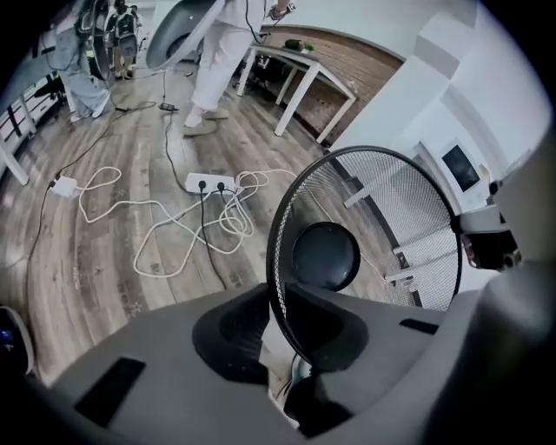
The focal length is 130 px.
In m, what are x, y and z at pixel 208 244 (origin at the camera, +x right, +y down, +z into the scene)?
(-0.260, 0.095, 0.466)

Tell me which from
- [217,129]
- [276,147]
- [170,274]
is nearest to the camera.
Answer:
[170,274]

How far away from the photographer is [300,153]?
45.91 inches

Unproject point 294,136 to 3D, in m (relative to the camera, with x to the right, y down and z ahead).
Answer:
(0.206, -0.943, 1.329)

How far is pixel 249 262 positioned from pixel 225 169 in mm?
518

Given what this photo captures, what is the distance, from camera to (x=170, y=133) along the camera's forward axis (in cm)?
62.9

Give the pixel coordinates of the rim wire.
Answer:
[275, 262]

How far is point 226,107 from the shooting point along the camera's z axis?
108.3cm

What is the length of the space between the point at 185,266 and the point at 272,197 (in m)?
0.535

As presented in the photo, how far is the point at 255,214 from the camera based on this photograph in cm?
63.2

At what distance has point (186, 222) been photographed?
0.465 m

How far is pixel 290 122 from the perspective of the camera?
61.35 inches

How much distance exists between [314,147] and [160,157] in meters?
1.507

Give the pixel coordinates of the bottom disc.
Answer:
[326,255]

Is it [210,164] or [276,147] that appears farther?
[276,147]

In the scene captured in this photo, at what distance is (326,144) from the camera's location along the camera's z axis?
1524 millimetres

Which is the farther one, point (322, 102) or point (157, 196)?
point (322, 102)

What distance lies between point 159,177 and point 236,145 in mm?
544

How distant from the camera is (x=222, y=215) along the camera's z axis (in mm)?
548
